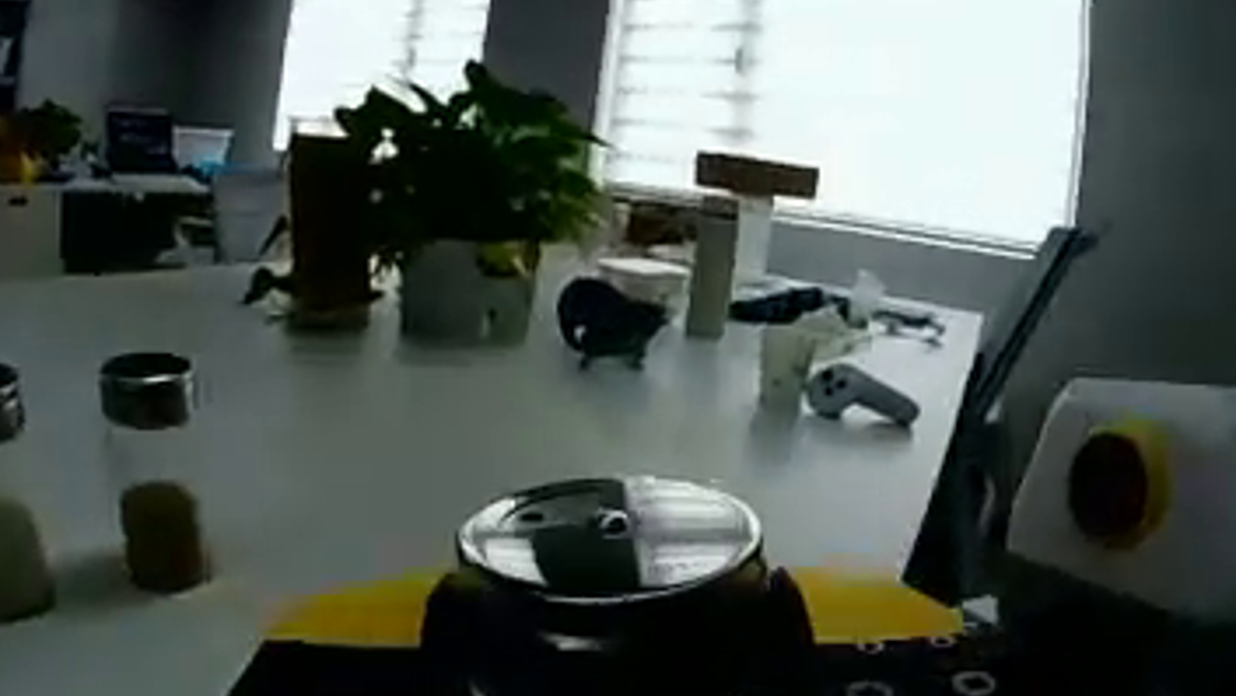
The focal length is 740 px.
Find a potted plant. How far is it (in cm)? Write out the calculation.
Position in the image: (477, 173)
Edges: (373, 232), (589, 173)
Size in the image = sqrt((589 - 373)**2 + (232 - 173)**2) = 224 px
Physical size ~ 31.1 cm
Depth = focal length * physical size / size in the image = 740 * 31.1 / 224 = 102.7 cm
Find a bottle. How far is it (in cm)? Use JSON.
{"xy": [145, 382], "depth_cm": 30.1}
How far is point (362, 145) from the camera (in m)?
1.00
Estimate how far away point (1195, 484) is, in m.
0.11
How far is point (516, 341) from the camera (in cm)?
97.4
